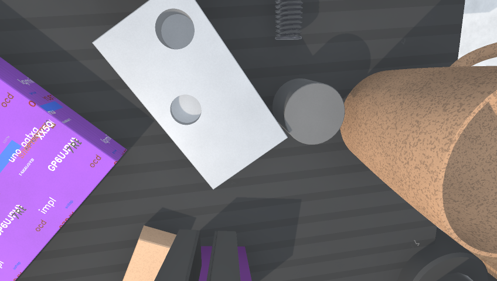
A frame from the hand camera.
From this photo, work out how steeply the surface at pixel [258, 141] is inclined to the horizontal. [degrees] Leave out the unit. 0
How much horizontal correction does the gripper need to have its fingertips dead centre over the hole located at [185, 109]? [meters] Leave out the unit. 0.020
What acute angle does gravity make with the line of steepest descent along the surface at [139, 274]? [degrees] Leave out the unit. 90
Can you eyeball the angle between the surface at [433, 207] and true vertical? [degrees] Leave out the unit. 1
